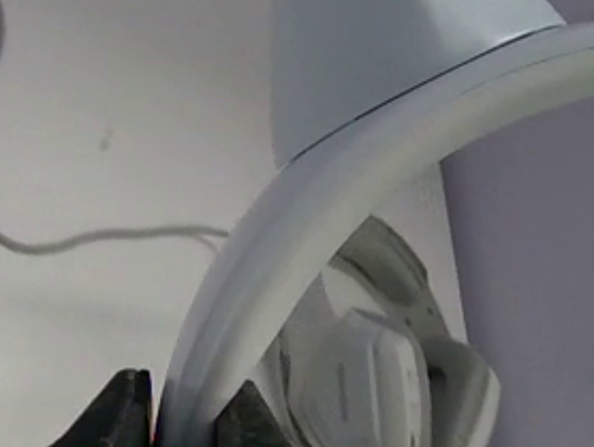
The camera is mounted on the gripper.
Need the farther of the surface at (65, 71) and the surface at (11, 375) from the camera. The surface at (65, 71) lies farther out.
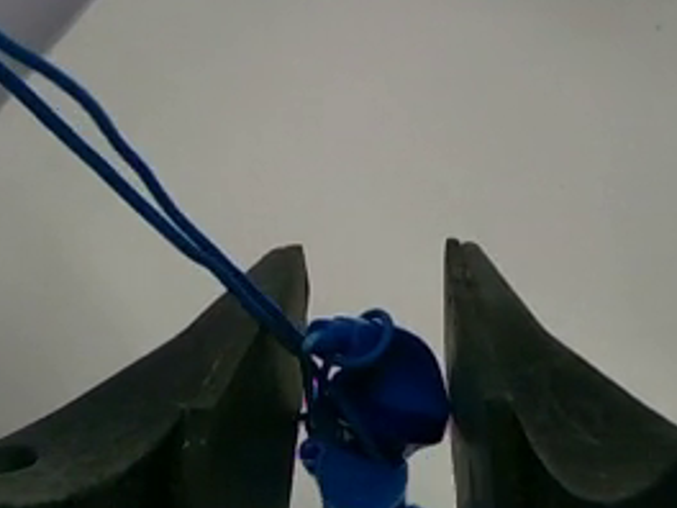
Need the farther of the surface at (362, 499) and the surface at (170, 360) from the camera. The surface at (362, 499) lies farther out.
